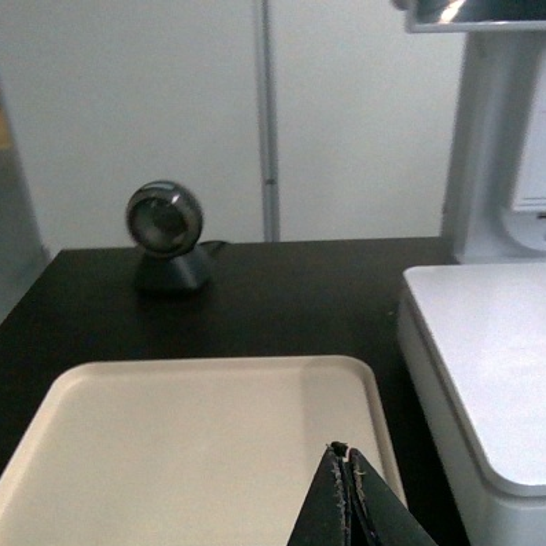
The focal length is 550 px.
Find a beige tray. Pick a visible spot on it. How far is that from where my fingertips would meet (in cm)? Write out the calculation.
Where the fingertips would meet: at (339, 467), depth ~ 10.0 cm
Beige tray: at (175, 457), depth ~ 45.5 cm
Ahead = object depth - fingertip depth = 45.5 - 10.0 = 35.5 cm
Right of the fingertips ~ -10.5 cm
Down from the fingertips ~ 7.2 cm
Total distance = sqrt(ahead**2 + right**2 + down**2) = sqrt(35.5**2 + (-10.5)**2 + 7.2**2) = 37.7 cm
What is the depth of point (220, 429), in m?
0.482
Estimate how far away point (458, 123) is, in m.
0.599
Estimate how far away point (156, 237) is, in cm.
66.7
